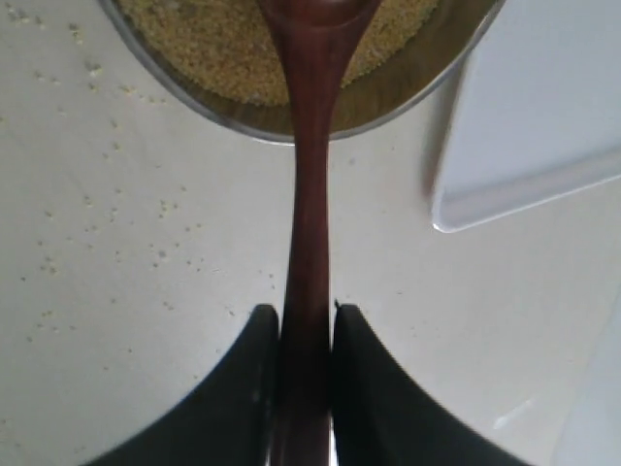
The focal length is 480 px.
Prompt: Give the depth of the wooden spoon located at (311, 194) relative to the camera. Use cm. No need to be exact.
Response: 11

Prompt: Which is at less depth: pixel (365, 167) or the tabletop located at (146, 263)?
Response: tabletop located at (146, 263)

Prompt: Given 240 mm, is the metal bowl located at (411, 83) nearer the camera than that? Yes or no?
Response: Yes.

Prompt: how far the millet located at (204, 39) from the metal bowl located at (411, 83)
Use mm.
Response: 73

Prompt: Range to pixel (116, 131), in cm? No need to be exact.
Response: 19

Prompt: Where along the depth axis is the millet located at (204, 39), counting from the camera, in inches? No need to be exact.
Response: 5

